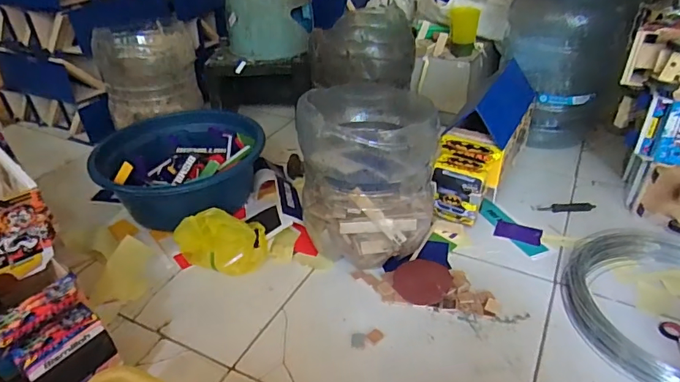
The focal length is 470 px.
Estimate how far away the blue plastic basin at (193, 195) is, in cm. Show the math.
Endpoints: (95, 183), (264, 132)
True span: about 39.5 cm
Span in pixels = sqrt((264 - 95)^2 + (183 - 132)^2) = 177 px
Distance = focal length * true span / span in pixels = 470 * 39.5 / 177 = 104.9 cm
